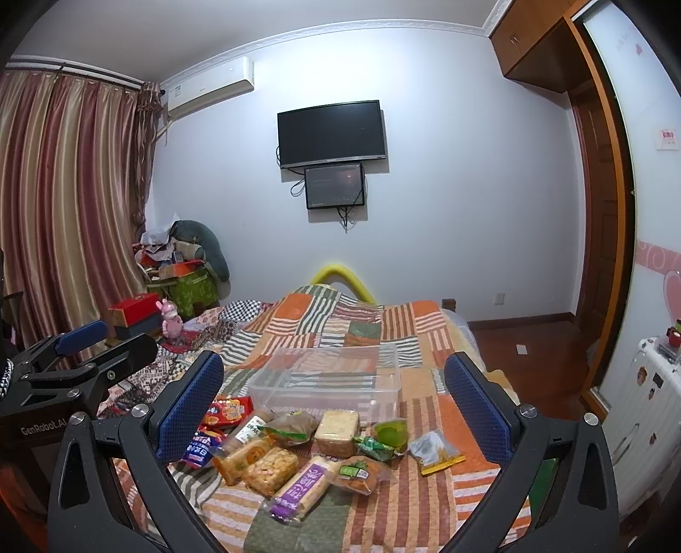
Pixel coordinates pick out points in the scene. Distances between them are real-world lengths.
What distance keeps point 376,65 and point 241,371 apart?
2.047 meters

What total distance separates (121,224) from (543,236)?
3.277m

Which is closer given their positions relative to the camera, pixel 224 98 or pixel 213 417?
pixel 213 417

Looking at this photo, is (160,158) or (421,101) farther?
(160,158)

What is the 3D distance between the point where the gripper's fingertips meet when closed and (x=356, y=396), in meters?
0.289

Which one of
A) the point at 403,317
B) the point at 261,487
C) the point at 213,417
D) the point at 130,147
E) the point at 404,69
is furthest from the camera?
the point at 130,147

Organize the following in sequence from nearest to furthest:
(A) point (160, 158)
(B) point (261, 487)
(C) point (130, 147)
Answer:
(B) point (261, 487), (C) point (130, 147), (A) point (160, 158)

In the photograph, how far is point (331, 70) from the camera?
4.836ft

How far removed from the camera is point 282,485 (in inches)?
10.06

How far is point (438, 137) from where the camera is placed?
1505mm

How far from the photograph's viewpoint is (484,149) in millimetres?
1460

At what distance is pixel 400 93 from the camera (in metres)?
1.454

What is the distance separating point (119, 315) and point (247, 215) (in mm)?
1202

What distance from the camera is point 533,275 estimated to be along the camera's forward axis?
1.632 m

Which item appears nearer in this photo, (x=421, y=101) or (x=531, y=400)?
(x=531, y=400)

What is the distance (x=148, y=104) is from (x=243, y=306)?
6.973 ft

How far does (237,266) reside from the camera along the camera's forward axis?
6.572 ft

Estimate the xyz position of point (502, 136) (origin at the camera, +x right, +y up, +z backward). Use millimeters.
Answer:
(1227, 1063, -1399)

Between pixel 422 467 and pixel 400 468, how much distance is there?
3.2 cm

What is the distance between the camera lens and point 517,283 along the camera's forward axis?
65.99 inches

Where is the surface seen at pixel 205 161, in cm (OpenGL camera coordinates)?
(-104.8, 99.6, -181.6)

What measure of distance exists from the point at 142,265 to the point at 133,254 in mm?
159

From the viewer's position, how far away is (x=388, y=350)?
52.5 centimetres

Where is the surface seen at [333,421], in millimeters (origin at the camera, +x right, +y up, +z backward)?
(1, -210, -360)

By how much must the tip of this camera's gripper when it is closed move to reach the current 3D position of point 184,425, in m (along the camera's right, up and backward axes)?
(-0.055, -0.015, 0.055)

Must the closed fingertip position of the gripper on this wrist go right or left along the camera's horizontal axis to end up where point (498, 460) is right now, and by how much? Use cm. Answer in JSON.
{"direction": "right", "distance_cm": 5.4}

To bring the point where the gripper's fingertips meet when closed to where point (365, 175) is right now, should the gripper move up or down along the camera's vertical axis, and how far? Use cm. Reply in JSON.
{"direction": "up", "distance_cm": 76.1}
